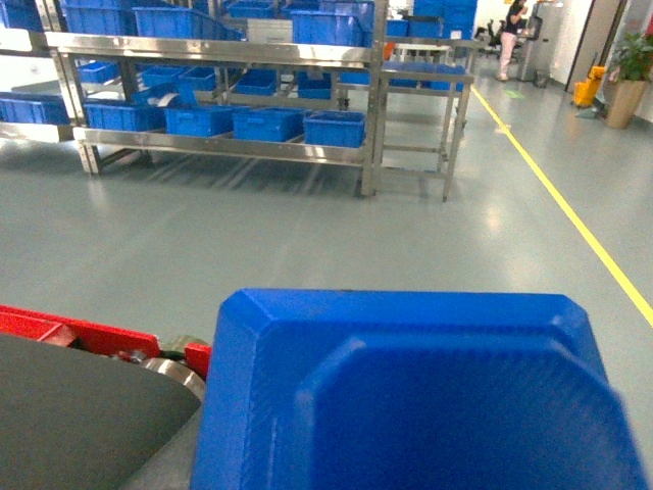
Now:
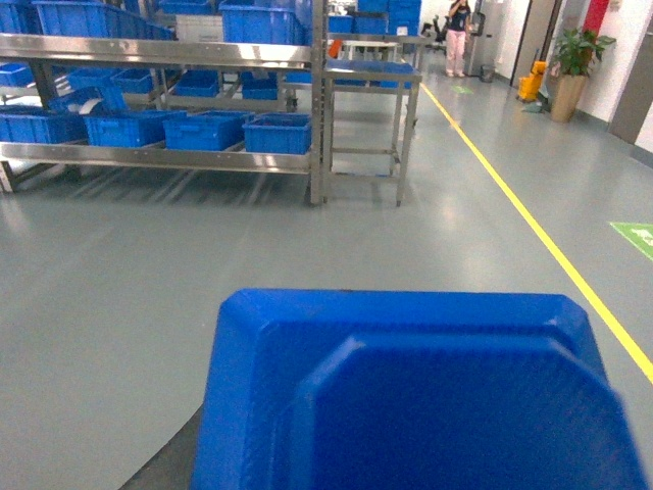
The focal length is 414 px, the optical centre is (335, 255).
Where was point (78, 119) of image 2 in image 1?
[158, 111]
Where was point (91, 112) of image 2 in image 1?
[167, 105]
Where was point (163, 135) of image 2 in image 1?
[232, 126]
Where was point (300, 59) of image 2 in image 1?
[360, 60]
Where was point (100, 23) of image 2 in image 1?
[186, 27]
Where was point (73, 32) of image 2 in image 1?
[163, 34]
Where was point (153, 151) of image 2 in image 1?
[222, 140]
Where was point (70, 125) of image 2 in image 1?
[152, 115]
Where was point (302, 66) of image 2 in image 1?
[362, 66]
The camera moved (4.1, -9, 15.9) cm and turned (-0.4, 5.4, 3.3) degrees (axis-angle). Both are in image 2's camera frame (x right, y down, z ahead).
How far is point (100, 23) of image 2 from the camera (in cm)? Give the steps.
Match in image 1: (186, 27)
Lens distortion: small
Without the rotation = (186, 27) rotated by (0.4, -5.4, -3.3) degrees = (126, 24)
Disparity in x = 126 - 100 = 26 px
Pixels from centre = 126 - 335 = -209 px
Depth = (focal length × move right - pixels from centre × move ahead) / disparity = (414 × 4.1 - (-209) × 15.9) / 26 = (1697.4 - (-3323.1)) / 26 = 5020.5 / 26 = 193.1 cm
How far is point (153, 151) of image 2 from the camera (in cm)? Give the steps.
Match in image 1: (222, 140)
Lens distortion: small
Without the rotation = (222, 140) rotated by (0.4, -5.4, -3.3) degrees = (172, 141)
Disparity in x = 172 - 153 = 19 px
Pixels from centre = 172 - 335 = -163 px
Depth = (focal length × move right - pixels from centre × move ahead) / disparity = (414 × 4.1 - (-163) × 15.9) / 19 = (1697.4 - (-2591.7)) / 19 = 4289.1 / 19 = 225.7 cm
